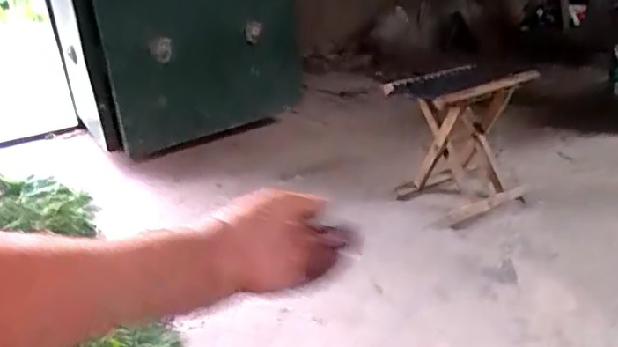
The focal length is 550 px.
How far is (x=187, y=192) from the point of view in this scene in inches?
70.95

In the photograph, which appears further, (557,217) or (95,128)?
(95,128)

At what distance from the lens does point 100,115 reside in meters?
1.735

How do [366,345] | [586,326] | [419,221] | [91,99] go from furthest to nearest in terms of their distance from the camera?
[91,99], [419,221], [366,345], [586,326]

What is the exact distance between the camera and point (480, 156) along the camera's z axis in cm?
152.5

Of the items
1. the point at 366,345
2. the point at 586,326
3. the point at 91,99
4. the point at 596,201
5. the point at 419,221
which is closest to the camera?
the point at 586,326

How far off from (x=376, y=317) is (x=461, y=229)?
0.385m

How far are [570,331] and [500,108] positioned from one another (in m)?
0.639

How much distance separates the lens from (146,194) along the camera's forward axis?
1.818 meters

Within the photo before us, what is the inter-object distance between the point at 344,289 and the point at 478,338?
298 millimetres

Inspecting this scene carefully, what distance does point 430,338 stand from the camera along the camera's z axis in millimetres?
1047

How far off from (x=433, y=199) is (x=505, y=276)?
382mm

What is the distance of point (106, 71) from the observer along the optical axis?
5.451 feet

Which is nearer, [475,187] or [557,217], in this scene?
[557,217]

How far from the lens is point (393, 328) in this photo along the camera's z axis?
1117 millimetres

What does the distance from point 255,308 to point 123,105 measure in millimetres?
858

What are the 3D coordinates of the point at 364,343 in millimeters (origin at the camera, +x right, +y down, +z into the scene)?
(114, 346, 1127)

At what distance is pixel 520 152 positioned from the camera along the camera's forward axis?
6.311 ft

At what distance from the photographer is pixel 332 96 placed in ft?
7.578

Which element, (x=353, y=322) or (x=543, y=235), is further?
(x=543, y=235)

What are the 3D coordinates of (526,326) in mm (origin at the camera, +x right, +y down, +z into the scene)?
(388, 273, 987)

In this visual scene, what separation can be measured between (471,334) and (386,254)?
32.0cm

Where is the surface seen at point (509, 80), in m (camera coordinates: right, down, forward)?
(0.481, -0.223, 1.324)
